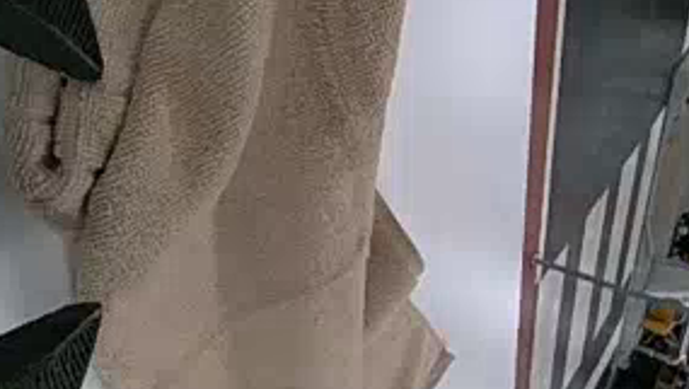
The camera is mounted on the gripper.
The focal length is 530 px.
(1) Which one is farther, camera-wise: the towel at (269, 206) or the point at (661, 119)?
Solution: point at (661, 119)
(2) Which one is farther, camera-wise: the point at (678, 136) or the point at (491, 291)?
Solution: point at (678, 136)
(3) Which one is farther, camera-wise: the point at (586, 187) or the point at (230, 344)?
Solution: point at (586, 187)
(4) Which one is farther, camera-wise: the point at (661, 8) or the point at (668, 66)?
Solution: point at (668, 66)
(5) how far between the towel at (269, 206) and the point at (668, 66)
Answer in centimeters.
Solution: 627
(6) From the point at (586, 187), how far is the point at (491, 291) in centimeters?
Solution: 386
